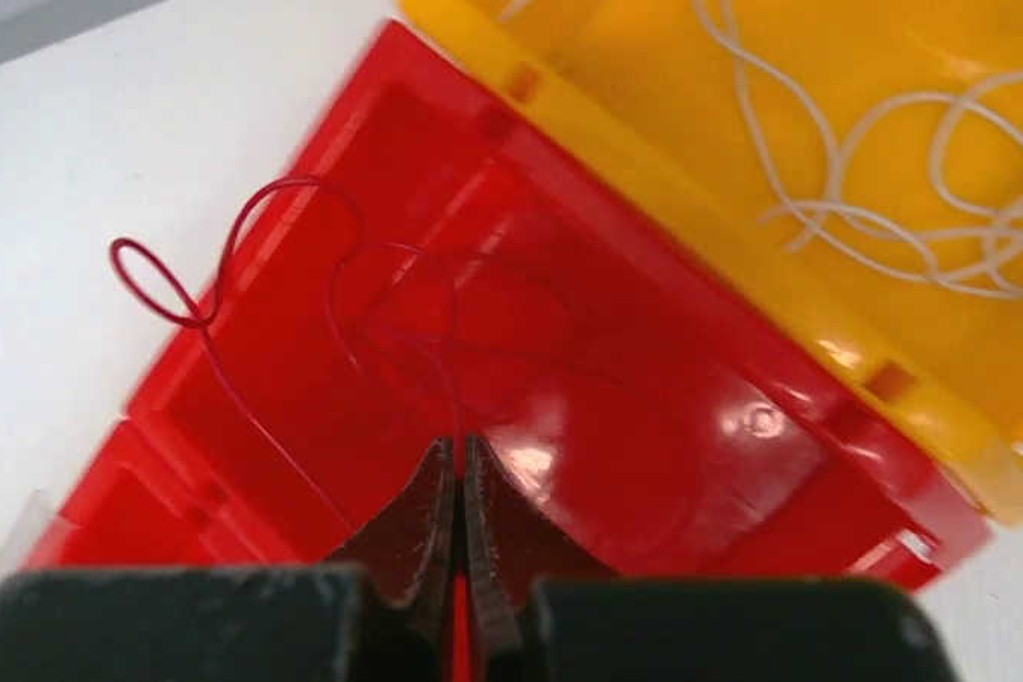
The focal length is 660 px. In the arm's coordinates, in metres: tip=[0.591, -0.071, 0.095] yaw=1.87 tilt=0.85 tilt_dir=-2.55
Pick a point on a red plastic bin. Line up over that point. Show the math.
Red plastic bin: at (676, 432)
Spot straight below the gripper: (527, 410)
Error right in the image ≈ 0.047 m
Error up in the image ≈ -0.005 m
Image right, in the arm's axes = (cos(yaw), sin(yaw)) = (cos(1.87), sin(1.87)) = (-0.295, 0.956)
Image up, in the arm's axes = (-sin(yaw), cos(yaw)) = (-0.956, -0.295)
Move = error right · image right + error up · image up = 0.047 · (-0.295, 0.956) + (-0.005) · (-0.956, -0.295) = (-0.009, 0.046) m
Target = tip + move = (0.591, -0.071) + (-0.009, 0.046) = (0.582, -0.025) m
Length of the move = √((-0.009)² + 0.046²) = 0.047 m
Lined up before moving (within 0.02 m)? 0.047 ≥ 0.02, so no
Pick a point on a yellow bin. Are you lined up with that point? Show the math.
Yellow bin: at (976, 364)
Spot straight below the gripper: (527, 410)
Error right in the image ≈ 0.121 m
Error up in the image ≈ 0.018 m
Image right, in the arm's axes = (cos(yaw), sin(yaw)) = (cos(1.87), sin(1.87)) = (-0.295, 0.956)
Image up, in the arm's axes = (-sin(yaw), cos(yaw)) = (-0.956, -0.295)
Move = error right · image right + error up · image up = 0.121 · (-0.295, 0.956) + 0.018 · (-0.956, -0.295) = (-0.053, 0.110) m
Target = tip + move = (0.591, -0.071) + (-0.053, 0.110) = (0.538, 0.039) m
Length of the move = √((-0.053)² + 0.110²) = 0.122 m
Lined up (within 0.02 m)? 0.122 ≥ 0.02, so no
